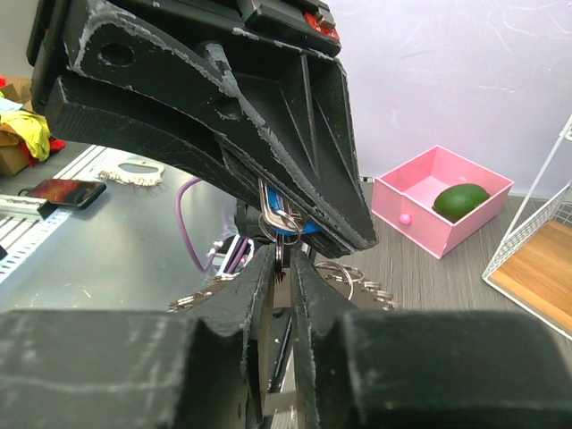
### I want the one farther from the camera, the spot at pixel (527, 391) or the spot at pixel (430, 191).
the spot at pixel (430, 191)

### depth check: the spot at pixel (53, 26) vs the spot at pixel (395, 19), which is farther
the spot at pixel (395, 19)

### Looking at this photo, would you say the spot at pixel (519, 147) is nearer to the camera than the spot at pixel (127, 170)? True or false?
true

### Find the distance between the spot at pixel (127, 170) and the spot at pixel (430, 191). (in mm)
630 mm

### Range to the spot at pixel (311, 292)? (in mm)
94 mm

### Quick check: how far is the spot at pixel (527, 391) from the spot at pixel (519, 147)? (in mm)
760 mm

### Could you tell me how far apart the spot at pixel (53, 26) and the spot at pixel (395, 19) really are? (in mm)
602 mm

